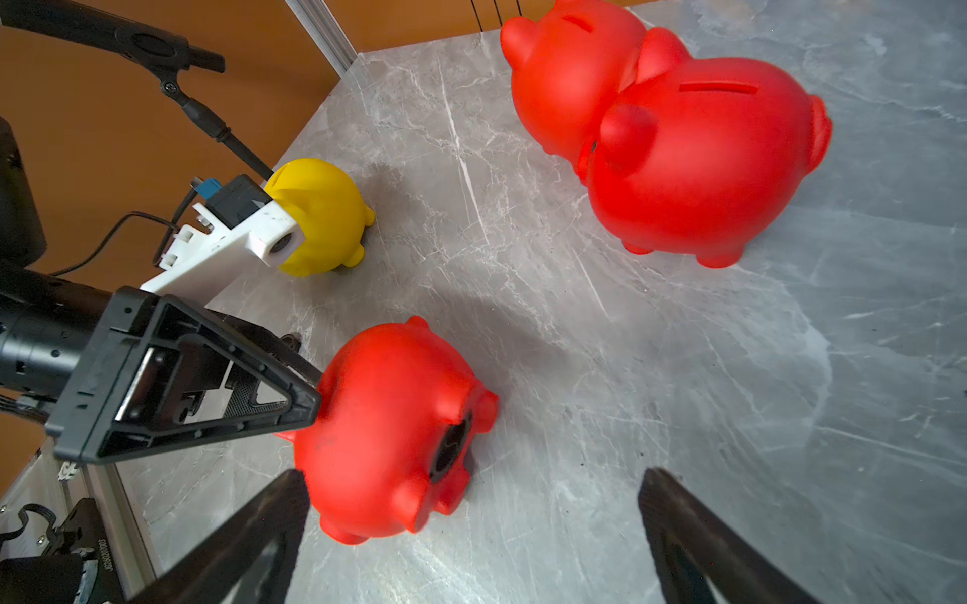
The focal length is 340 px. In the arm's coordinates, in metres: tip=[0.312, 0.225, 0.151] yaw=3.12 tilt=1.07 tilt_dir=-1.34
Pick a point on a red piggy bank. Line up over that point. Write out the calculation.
Red piggy bank: pixel (713, 137)
Spot straight below the gripper: (568, 505)
Offset right in the picture ≈ 0.106 m
Offset up in the picture ≈ 0.142 m
Picture right, in the arm's axes = (cos(yaw), sin(yaw)) = (cos(3.12), sin(3.12)) = (-1.000, 0.022)
Picture up, in the arm's axes = (-sin(yaw), cos(yaw)) = (-0.022, -1.000)
Move = offset right × picture right + offset up × picture up = 0.106 × (-1.000, 0.022) + 0.142 × (-0.022, -1.000) = (-0.109, -0.140) m
Goal = tip + move = (0.312, 0.225) + (-0.109, -0.140) = (0.203, 0.085) m
Distance to move = √((-0.109)² + (-0.140)²) = 0.177 m
Lined up before the move (within 0.02 m)? 0.177 ≥ 0.02, so no
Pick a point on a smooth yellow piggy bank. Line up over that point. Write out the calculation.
Smooth yellow piggy bank: pixel (310, 187)
Spot straight below the gripper: (568, 505)
Offset right in the picture ≈ -0.194 m
Offset up in the picture ≈ 0.243 m
Picture right, in the arm's axes = (cos(yaw), sin(yaw)) = (cos(3.12), sin(3.12)) = (-1.000, 0.022)
Picture up, in the arm's axes = (-sin(yaw), cos(yaw)) = (-0.022, -1.000)
Move = offset right × picture right + offset up × picture up = -0.194 × (-1.000, 0.022) + 0.243 × (-0.022, -1.000) = (0.189, -0.247) m
Goal = tip + move = (0.312, 0.225) + (0.189, -0.247) = (0.501, -0.022) m
Distance to move = √(0.189² + (-0.247)²) = 0.311 m
Lined up before the move (within 0.02 m)? 0.311 ≥ 0.02, so no
